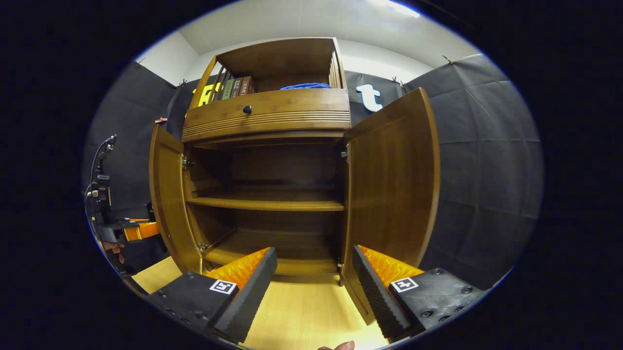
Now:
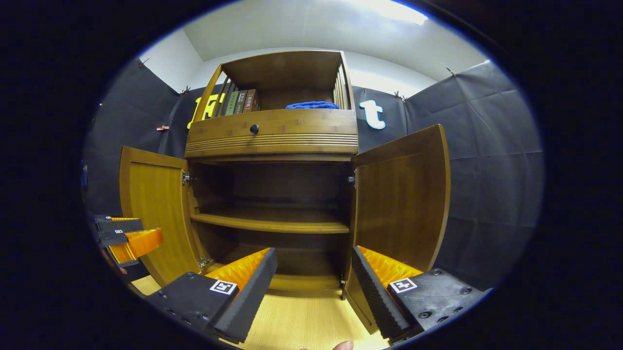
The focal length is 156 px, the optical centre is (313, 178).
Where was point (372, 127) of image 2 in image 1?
[369, 109]
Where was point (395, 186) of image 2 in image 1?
[384, 154]
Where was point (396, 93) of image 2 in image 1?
[393, 78]
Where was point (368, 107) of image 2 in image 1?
[365, 91]
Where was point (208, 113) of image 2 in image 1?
[205, 102]
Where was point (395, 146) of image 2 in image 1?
[382, 114]
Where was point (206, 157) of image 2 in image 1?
[201, 140]
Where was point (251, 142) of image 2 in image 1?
[244, 122]
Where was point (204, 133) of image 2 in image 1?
[199, 118]
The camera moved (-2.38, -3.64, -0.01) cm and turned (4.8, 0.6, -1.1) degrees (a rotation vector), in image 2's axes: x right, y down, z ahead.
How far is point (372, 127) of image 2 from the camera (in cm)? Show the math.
Match in image 1: (369, 109)
Lens distortion: too large to triangulate
Depth by eye ≈ 101.3 cm
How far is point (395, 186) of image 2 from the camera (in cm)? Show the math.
Match in image 1: (384, 154)
Lens distortion: too large to triangulate
Depth by eye ≈ 22.9 cm
